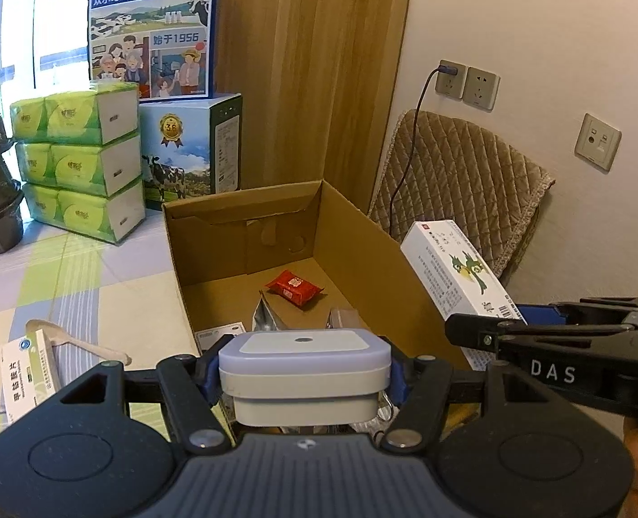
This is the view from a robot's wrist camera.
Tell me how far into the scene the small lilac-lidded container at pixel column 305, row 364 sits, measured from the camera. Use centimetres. 10.5 cm
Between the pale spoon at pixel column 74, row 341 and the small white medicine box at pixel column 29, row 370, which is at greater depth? the pale spoon
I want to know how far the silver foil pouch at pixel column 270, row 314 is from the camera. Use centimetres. 30.7 cm
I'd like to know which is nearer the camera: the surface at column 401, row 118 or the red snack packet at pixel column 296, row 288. the red snack packet at pixel column 296, row 288
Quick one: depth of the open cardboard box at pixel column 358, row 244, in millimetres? 397 mm
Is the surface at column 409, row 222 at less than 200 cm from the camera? yes
